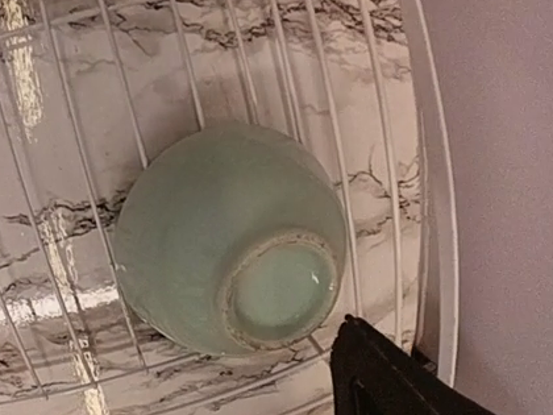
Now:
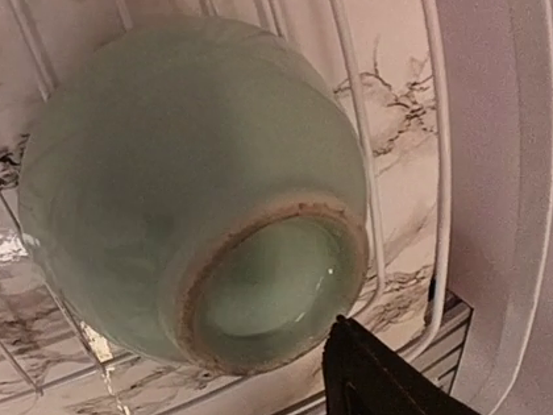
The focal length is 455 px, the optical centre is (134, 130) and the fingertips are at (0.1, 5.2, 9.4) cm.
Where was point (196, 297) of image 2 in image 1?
[235, 292]
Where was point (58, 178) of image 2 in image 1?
[153, 215]
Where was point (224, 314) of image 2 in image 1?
[251, 308]
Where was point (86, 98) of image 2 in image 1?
[173, 166]
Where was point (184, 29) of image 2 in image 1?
[237, 131]
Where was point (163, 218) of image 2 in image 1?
[219, 240]
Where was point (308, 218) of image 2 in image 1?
[302, 245]
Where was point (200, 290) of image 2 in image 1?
[237, 288]
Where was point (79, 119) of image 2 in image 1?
[168, 179]
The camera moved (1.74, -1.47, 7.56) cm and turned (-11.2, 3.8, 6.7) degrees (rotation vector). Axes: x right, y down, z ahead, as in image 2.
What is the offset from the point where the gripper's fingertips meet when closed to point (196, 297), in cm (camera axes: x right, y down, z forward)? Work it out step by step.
Same point in image 1: (235, 292)
Lens distortion: large, but it mostly cancels out here
Corrected for the turn = (235, 292) rotated by (11.2, -3.8, -6.7) degrees = (212, 186)
Parallax in y = 186 − 297 = -111 px
Pixels from centre = 186 − 130 = 56 px
Depth = (focal length × move down − pixels from centre × move ahead) ÷ parallax = (455 × (-1.47) − 56 × 7.56) ÷ (-111) = (-668.85 − 423.36) ÷ (-111) = -1092.21 ÷ (-111) = 9.8 cm
Right of the camera ≈ 1.4 cm
Down from the camera ≈ 3.8 cm
From the fingertips = (right, down, depth) − fingertips = (1.4, 3.8, 9.8) − (0.1, 5.2, 9.4) = (1.3, -1.4, 0.4) cm
Between the fingers? maybe
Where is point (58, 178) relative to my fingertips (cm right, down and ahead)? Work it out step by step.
Same point in image 1: (153, 215)
Lens distortion: small
Corrected for the turn = (153, 215) rotated by (11.2, -3.8, -6.7) degrees = (127, 124)
Parallax in x = 127 − 58 = 69 px
Pixels from centre = 127 − 134 = -7 px
Depth = (focal length × move right − pixels from centre × move ahead) ÷ parallax = (455 × 1.74 − (-7) × 7.56) ÷ 69 = (791.7 − (-52.92)) ÷ 69 = 844.62 ÷ 69 = 12.2 cm
Right of the camera = (x − centre x) × depth ÷ focal length = (58 − 134) × 12.2 ÷ 455 = -2.0 cm
Down from the camera = (y − centre y) × depth ÷ focal length = (178 − 130) × 12.2 ÷ 455 = 1.3 cm
From the fingertips = (right, down, depth) − fingertips = (-2.0, 1.3, 12.2) − (0.1, 5.2, 9.4) = (-2.1, -3.9, 2.8) cm
Between the fingers? no
